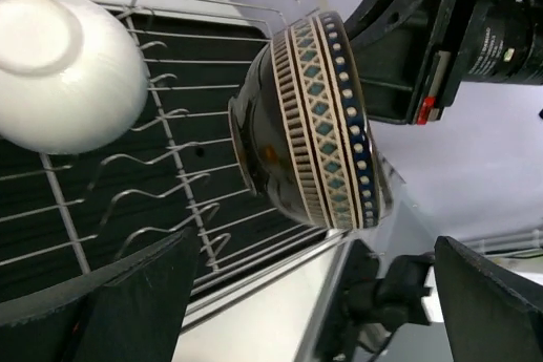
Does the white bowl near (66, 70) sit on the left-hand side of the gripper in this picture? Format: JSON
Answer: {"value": true}
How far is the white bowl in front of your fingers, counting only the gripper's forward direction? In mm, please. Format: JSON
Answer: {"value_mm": 142}
